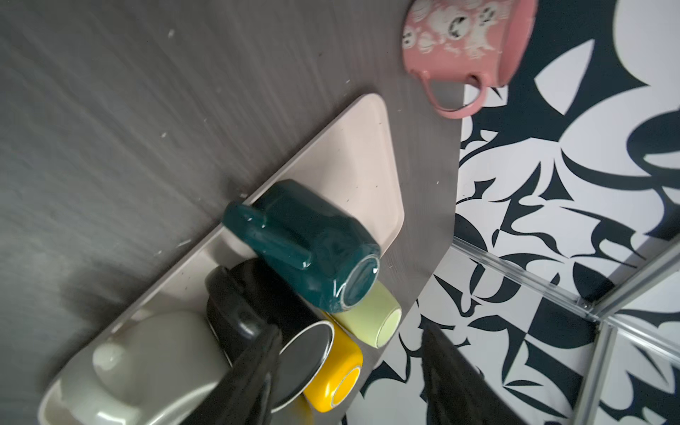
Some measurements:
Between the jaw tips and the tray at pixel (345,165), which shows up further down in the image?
the jaw tips

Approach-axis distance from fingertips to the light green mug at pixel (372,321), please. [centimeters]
roughly 14.6 centimeters

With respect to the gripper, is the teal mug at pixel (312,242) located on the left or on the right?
left

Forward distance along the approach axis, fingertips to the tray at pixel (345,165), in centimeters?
roughly 22.6 centimeters

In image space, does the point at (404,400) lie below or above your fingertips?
below

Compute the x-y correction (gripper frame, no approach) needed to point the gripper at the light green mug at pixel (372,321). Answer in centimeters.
3.2 centimeters right; 17.3 centimeters down

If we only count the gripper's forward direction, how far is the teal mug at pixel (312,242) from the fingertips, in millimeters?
roughly 87 millimeters

